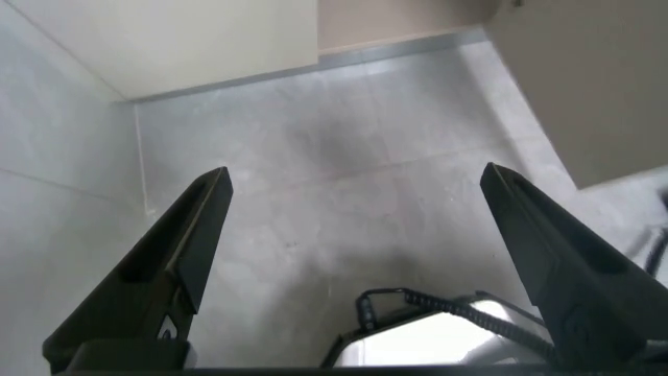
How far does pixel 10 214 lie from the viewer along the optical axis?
422 millimetres

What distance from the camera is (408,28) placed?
0.67 meters

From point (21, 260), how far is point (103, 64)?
1.093 feet

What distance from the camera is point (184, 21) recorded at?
0.52m

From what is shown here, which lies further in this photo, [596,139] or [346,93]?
[346,93]

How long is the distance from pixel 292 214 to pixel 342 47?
36.7 cm

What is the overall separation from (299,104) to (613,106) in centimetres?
59.1

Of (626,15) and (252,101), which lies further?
(252,101)

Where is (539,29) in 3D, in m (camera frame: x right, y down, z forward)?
(0.363, -0.284, 0.582)

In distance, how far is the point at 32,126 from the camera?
47.8cm

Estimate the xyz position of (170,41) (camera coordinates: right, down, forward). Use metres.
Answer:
(-0.264, -0.248, 0.551)

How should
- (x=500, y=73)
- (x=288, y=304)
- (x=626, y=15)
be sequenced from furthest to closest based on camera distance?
(x=500, y=73)
(x=288, y=304)
(x=626, y=15)

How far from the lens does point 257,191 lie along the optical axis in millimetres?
765

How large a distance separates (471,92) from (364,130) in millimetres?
284

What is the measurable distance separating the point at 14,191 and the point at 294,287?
489mm

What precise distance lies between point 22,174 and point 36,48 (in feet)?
0.66

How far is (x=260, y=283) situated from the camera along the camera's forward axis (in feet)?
2.38

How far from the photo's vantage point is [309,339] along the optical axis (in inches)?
27.65

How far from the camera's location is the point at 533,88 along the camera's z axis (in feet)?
2.03

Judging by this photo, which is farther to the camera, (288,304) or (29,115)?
(288,304)

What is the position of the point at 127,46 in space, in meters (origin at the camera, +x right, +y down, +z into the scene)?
(-0.327, -0.235, 0.538)

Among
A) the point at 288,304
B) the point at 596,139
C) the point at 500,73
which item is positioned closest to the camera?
the point at 596,139

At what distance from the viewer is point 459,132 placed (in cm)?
80.6
